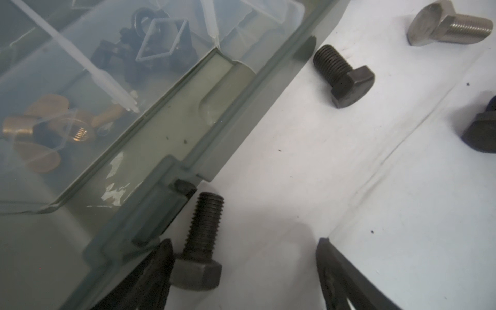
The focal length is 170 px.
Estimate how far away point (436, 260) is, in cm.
9.7
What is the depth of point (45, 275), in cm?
9.4
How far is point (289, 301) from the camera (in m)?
0.092
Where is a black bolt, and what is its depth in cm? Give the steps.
Location: (350, 82)
Edges: (332, 47), (359, 99)
Size in pixels = sqrt((359 - 332)**2 + (99 - 47)**2) = 59 px
Real size ~ 3.8 cm
Depth = focal length * real size / size in pixels = 170 * 3.8 / 59 = 10.9 cm
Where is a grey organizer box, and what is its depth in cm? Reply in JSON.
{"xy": [92, 223], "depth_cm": 10.0}
